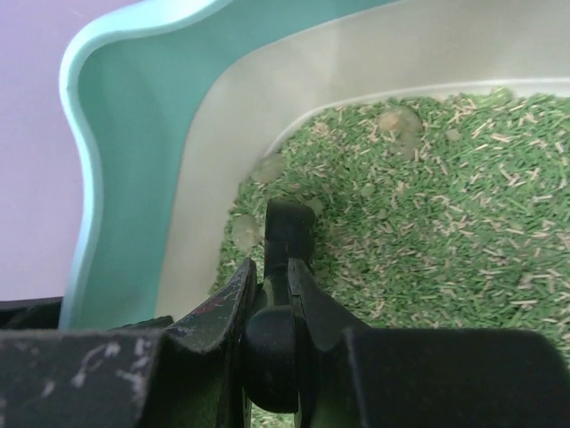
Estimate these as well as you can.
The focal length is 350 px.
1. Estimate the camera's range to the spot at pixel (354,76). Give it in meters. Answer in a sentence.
Along the camera's viewing axis, the spot at pixel (354,76) is 0.215 meters out.
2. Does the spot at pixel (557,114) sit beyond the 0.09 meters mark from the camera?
yes
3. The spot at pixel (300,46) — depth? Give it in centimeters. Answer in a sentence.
The spot at pixel (300,46) sits 19.0 centimeters from the camera.
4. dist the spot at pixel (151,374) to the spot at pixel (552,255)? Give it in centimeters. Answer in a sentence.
The distance from the spot at pixel (151,374) to the spot at pixel (552,255) is 20.9 centimeters.
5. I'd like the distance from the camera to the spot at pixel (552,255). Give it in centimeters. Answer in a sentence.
The spot at pixel (552,255) is at a depth of 17.7 centimeters.
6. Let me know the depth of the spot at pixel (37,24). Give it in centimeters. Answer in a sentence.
The camera is separated from the spot at pixel (37,24) by 39.2 centimeters.
